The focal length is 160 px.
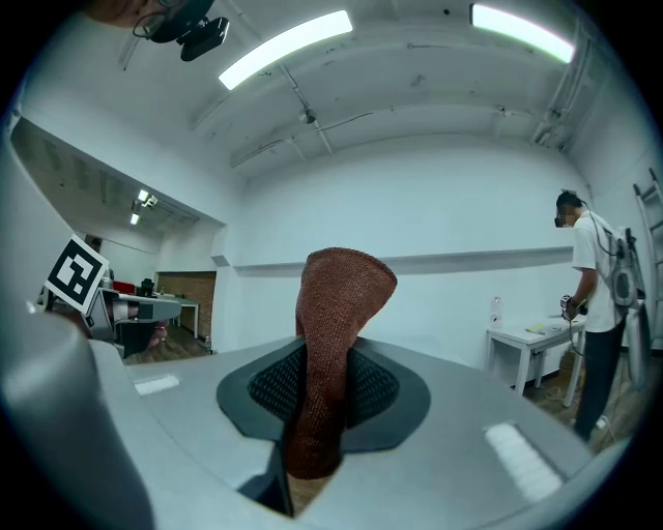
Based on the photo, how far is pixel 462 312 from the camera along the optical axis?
1.125 m

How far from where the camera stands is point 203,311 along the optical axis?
92.19 inches

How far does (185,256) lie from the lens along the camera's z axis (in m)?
2.817

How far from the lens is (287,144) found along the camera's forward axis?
1.777m

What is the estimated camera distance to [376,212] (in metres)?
1.486

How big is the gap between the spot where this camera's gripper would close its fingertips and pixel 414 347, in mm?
1547

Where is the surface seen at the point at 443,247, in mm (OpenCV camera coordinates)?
(993, -109, 1199)

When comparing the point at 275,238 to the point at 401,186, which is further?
the point at 275,238

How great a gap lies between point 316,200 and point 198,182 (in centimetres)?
164.1

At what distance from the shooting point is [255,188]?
2.271 m

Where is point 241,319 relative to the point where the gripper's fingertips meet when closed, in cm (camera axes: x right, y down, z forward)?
(-124.9, 78.1, 184.8)

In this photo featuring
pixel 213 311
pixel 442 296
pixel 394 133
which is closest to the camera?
pixel 442 296

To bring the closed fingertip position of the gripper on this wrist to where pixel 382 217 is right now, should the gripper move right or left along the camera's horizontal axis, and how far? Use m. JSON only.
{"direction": "right", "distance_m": 0.511}

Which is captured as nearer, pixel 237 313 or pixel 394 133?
pixel 394 133

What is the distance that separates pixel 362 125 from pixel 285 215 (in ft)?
4.793

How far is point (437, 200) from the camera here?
4.247ft

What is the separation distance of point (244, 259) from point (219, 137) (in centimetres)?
187.3

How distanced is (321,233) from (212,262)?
2.096 metres

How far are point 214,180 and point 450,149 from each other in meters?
3.124

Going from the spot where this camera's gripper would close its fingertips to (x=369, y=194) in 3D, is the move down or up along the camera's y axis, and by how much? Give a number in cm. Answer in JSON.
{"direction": "up", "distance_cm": 75.5}

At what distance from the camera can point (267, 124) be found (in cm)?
158.3

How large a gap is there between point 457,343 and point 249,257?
252.2cm

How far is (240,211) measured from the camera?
225.4 centimetres

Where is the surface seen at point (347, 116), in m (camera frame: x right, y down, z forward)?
(0.187, -1.626, 1.388)

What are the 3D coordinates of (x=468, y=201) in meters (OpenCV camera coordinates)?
(1.346, -0.577, 1.180)

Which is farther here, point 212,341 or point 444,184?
point 212,341

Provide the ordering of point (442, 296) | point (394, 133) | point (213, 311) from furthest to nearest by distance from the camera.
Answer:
point (213, 311) > point (394, 133) > point (442, 296)
